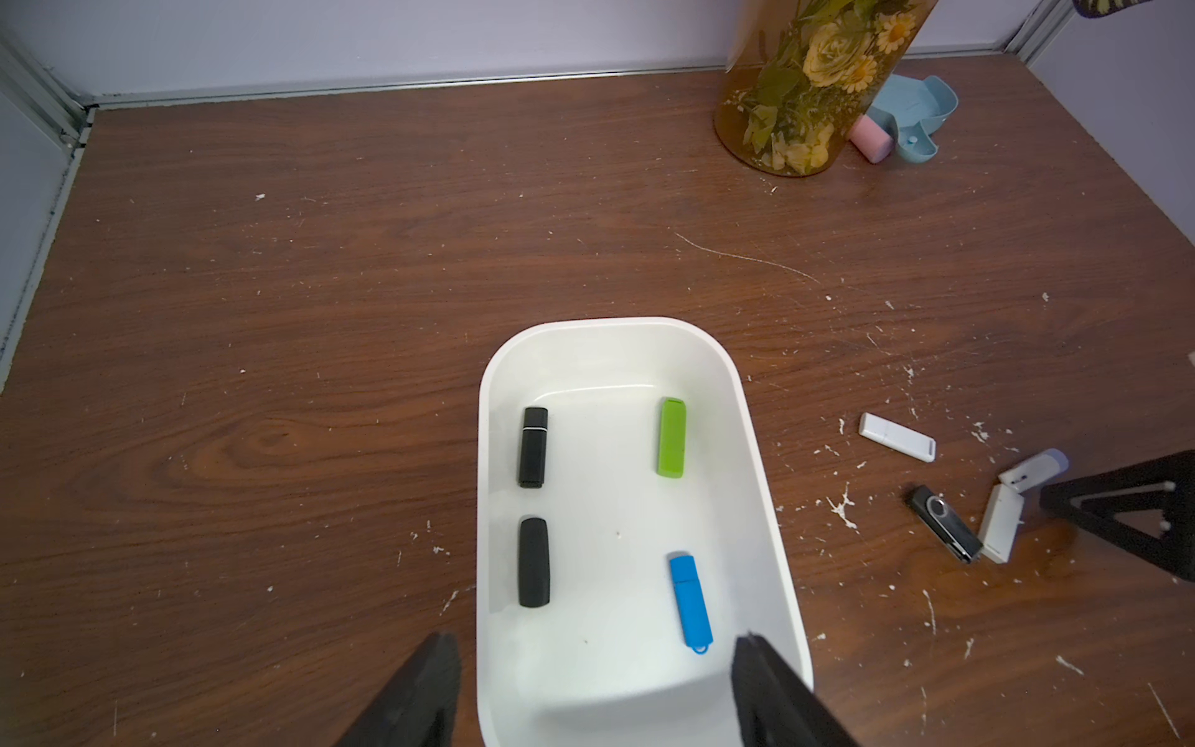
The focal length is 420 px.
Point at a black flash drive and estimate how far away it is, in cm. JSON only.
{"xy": [533, 449], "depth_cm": 29.9}
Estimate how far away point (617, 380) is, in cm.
33.4
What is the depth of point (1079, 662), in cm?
28.5
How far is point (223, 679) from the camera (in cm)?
24.5
